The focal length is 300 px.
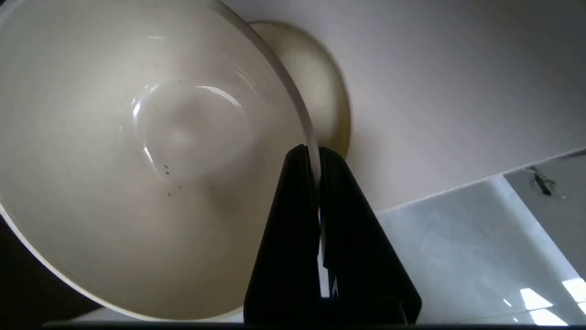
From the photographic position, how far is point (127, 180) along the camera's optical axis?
18.4 cm

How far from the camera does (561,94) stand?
16.8 centimetres

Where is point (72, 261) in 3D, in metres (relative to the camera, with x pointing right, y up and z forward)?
(-0.115, -0.051, 0.155)

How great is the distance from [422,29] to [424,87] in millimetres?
39

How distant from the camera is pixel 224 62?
159 millimetres

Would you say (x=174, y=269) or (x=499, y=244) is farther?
(x=499, y=244)

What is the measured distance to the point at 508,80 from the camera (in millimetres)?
178

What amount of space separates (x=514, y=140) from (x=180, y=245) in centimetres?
20.5

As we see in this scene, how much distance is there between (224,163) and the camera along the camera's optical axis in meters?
0.184

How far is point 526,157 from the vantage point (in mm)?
172

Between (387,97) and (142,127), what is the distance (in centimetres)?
16.2

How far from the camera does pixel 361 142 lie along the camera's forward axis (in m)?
0.212

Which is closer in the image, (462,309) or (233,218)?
(233,218)

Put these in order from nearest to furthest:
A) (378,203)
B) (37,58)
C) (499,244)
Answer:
(37,58) < (378,203) < (499,244)

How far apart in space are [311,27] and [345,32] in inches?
1.09

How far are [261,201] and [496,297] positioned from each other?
530 mm

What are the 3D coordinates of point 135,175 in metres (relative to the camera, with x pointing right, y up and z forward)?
(-0.099, -0.008, 0.187)

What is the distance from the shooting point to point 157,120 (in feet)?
0.609

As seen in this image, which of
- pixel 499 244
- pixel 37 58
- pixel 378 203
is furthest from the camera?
pixel 499 244

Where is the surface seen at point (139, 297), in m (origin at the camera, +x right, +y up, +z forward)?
(-0.081, -0.070, 0.156)

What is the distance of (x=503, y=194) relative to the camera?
50.6 cm

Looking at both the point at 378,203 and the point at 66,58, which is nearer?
the point at 66,58
